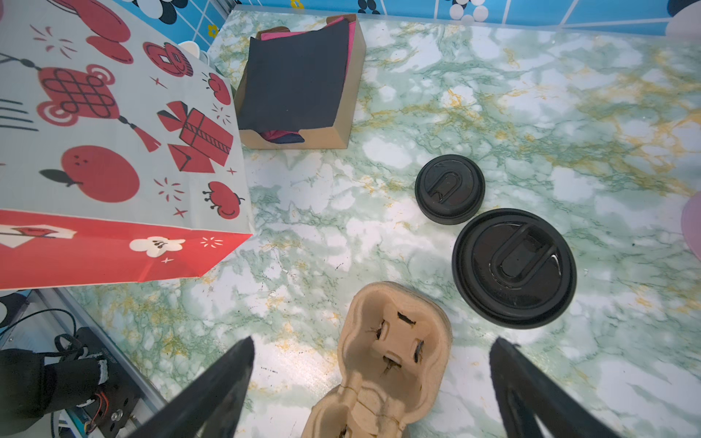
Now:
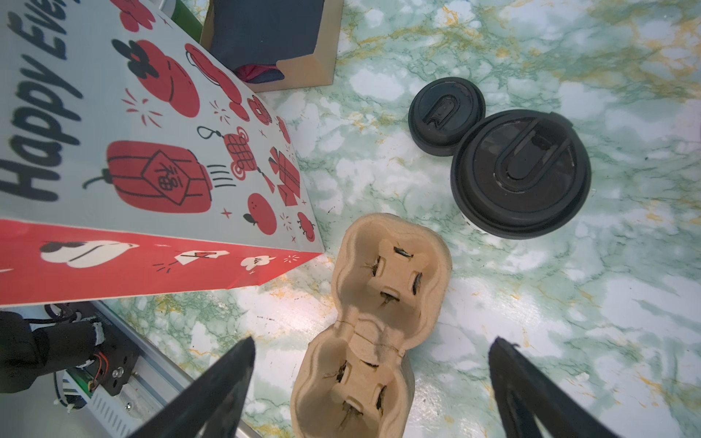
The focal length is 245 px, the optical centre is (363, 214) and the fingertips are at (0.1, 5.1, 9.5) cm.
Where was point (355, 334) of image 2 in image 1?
[357, 402]
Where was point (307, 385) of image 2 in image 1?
out of view
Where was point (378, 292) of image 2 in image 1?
[381, 356]
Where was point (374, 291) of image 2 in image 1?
[377, 354]
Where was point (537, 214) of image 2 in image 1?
[529, 310]
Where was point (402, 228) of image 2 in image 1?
[406, 300]
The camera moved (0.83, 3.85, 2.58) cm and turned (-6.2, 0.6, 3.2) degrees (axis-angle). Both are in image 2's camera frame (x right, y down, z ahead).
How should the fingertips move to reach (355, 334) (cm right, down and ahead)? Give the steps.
Same point in image 1: (357, 402)
Lens distortion: small, but non-square pixels can throw off triangulation
Depth by eye ≈ 22.1 cm
Right of the camera ≈ -0.8 cm
Down from the camera ≈ 10.2 cm
From the fingertips = (right, down, depth) − fingertips = (-0.8, 10.2, 22.1) − (0.1, 5.1, 9.5) = (-0.9, 5.1, 12.6) cm
Between the fingers? no
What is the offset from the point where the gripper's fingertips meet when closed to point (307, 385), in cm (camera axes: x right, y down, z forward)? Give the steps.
Same point in image 1: out of view, so can't triangulate
Depth by eye ≈ 22.7 cm
Right of the camera ≈ -5.3 cm
Down from the camera ≈ 14.8 cm
From the fingertips = (right, down, depth) − fingertips = (-5.3, 14.8, 22.7) − (0.1, 5.1, 9.5) = (-5.4, 9.7, 13.2) cm
Between the fingers? no
